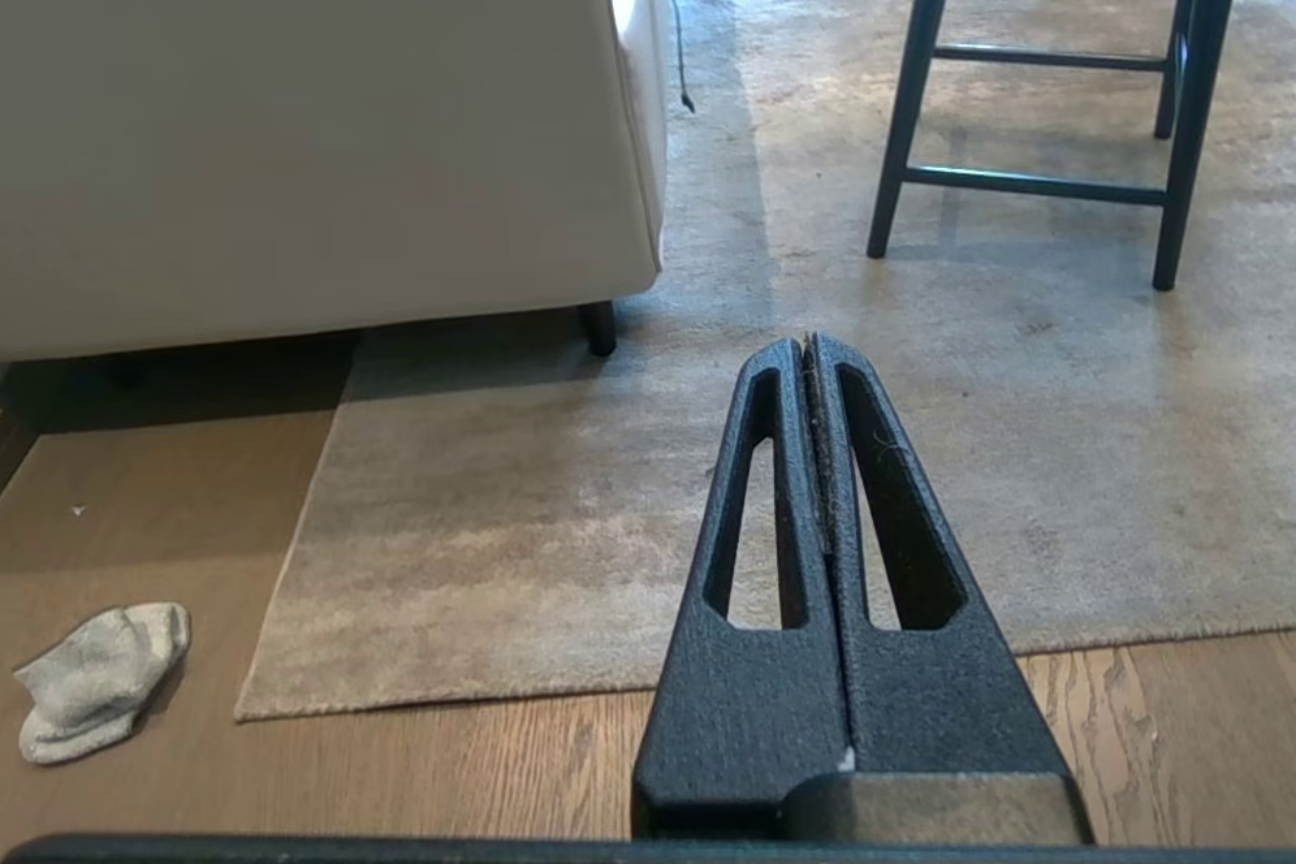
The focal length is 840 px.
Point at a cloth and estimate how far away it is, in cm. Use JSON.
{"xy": [100, 681], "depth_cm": 78.5}
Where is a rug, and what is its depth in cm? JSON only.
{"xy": [1072, 448], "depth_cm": 92.2}
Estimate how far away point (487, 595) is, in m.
0.859
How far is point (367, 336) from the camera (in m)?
1.130
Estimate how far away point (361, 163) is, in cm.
78.7
